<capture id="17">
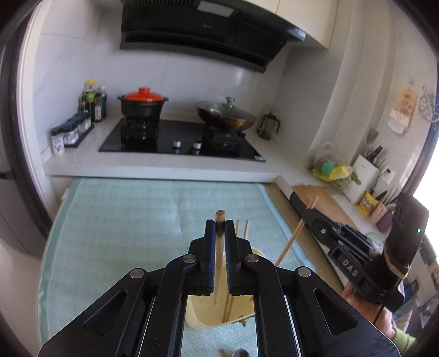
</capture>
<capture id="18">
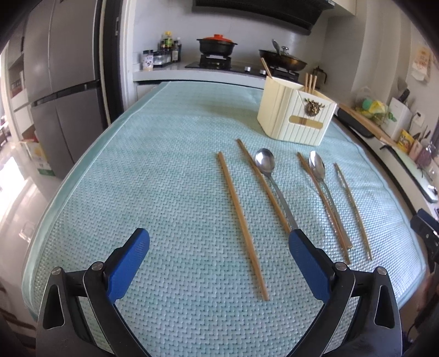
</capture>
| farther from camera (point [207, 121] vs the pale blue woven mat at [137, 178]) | point [207, 121] |
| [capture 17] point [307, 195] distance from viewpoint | 60.7 centimeters |
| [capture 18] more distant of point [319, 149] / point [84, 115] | point [84, 115] |
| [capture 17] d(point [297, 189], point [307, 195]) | 4.7 centimeters |
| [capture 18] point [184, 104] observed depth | 45.1 centimeters |
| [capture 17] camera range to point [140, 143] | 64.4 centimeters |
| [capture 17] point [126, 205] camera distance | 45.3 centimeters |
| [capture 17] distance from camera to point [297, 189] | 63.0 centimeters |
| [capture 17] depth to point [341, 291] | 35.1 centimeters |
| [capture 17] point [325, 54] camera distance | 59.8 centimeters |
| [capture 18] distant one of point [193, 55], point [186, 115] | point [193, 55] |
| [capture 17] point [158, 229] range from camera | 42.5 centimeters |
